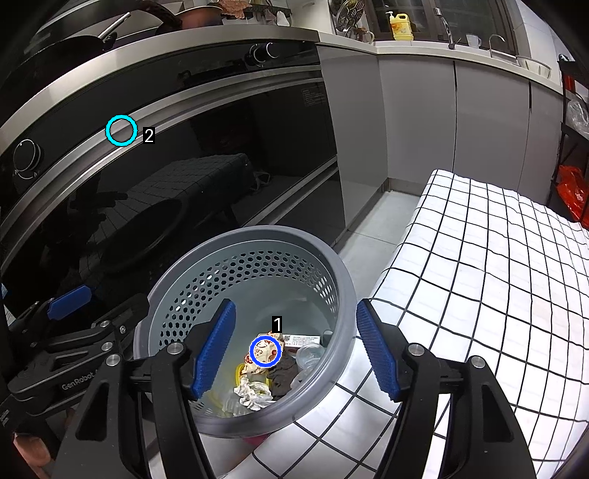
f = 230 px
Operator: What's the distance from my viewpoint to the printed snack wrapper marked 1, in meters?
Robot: Roughly 0.368 m.
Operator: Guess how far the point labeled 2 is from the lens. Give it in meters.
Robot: Roughly 0.215 m.
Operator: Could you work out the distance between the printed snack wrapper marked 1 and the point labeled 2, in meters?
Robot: Roughly 0.430 m.
